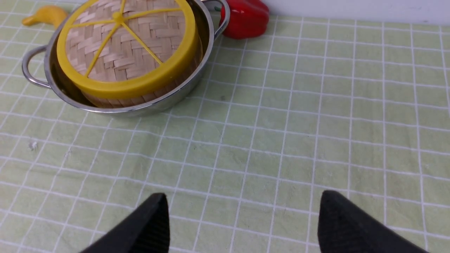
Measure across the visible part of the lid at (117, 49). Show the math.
Physical span ≈ 21.2 cm
Edge pixels: (57, 49), (195, 49)
Span in pixels = 195 - 57 = 138 px
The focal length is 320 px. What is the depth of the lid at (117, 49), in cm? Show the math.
Depth = focal length × physical span / span in pixels = 320 × 21.2 / 138 = 49.2 cm
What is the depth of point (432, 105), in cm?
48.7
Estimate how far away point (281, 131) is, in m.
0.49
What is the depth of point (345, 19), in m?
0.58
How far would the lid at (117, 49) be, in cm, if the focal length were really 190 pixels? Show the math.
Depth = focal length × physical span / span in pixels = 190 × 21.2 / 138 = 29.2 cm
